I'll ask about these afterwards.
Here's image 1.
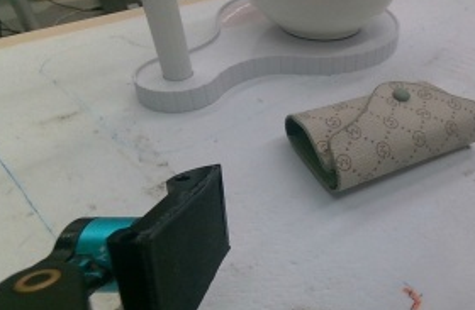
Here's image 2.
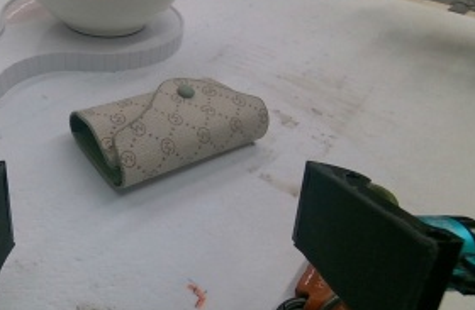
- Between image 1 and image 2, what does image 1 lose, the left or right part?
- right
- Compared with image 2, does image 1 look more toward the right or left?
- left
